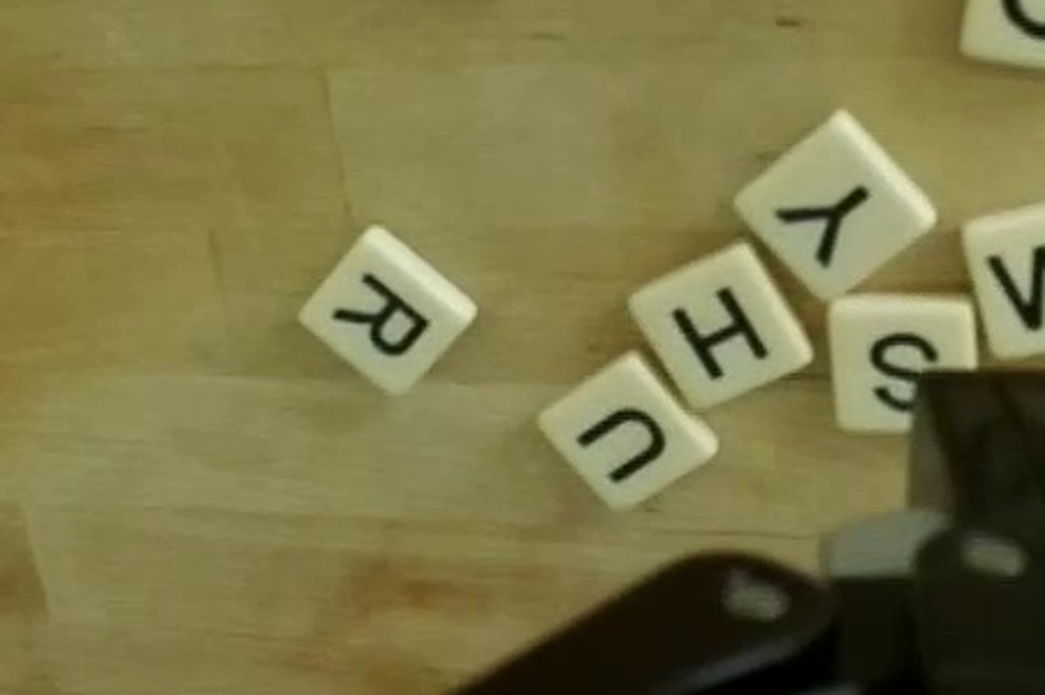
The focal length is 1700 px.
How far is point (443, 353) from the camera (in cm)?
23.8
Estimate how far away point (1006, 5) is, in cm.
19.7
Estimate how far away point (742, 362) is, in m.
0.224
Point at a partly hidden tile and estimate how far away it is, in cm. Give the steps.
Location: (636, 443)
Edge pixels: (584, 383), (671, 483)
Span in pixels = √((671 − 584)² + (483 − 383)²) = 133 px
Physical span ≈ 1.8 cm
Distance = focal length × physical span ÷ span in pixels = 1700 × 1.8 ÷ 133 = 23.0 cm
